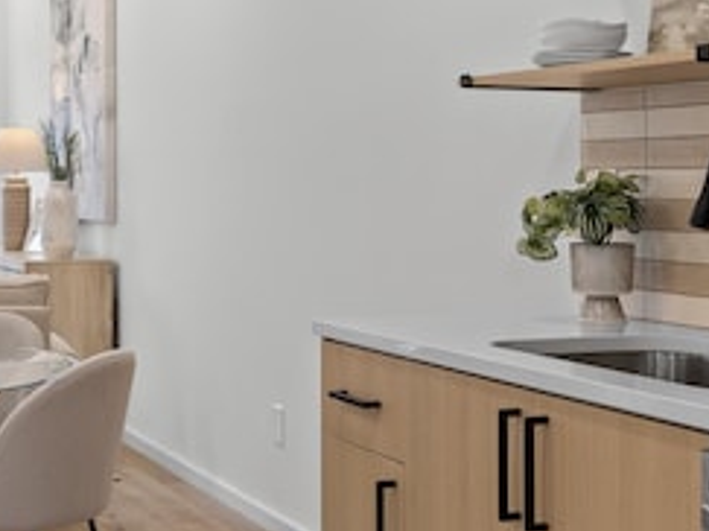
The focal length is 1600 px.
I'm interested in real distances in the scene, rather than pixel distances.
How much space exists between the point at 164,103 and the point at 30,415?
2987 millimetres

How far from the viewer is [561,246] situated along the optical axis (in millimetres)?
3387

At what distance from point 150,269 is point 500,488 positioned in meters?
4.02

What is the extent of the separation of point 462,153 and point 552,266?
0.51m

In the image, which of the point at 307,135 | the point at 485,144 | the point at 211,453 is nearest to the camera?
the point at 485,144

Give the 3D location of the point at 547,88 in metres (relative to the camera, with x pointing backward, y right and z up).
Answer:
(-3.15, 0.38, 0.35)

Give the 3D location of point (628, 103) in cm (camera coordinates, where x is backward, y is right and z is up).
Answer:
(-314, 54, 32)

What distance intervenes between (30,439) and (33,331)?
134 cm

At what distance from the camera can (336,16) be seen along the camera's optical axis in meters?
4.54

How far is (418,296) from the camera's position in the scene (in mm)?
4064

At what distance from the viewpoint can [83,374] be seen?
3259 millimetres

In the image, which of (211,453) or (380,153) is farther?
(211,453)

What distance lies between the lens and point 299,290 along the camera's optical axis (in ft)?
16.0

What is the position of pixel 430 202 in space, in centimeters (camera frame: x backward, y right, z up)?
(-401, 19, 16)

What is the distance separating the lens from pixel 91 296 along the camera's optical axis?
262 inches

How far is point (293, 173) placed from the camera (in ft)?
16.0

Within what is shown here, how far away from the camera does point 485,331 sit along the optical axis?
286 cm

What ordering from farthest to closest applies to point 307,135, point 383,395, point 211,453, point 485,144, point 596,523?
point 211,453 → point 307,135 → point 485,144 → point 383,395 → point 596,523

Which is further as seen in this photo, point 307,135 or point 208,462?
point 208,462

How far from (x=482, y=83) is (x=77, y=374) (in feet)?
3.32

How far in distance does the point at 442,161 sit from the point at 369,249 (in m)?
0.50

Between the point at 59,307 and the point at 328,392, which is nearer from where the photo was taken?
the point at 328,392

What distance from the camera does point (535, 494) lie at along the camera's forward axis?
2.37m
